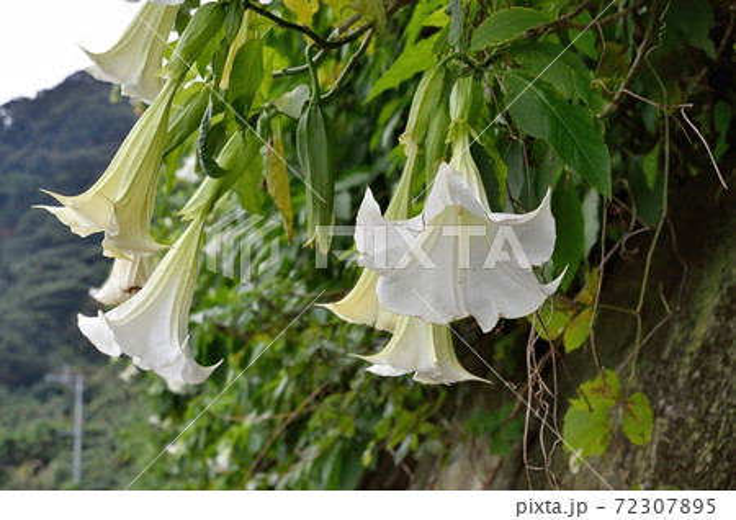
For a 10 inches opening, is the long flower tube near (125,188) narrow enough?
yep

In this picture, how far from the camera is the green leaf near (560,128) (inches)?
48.7 inches

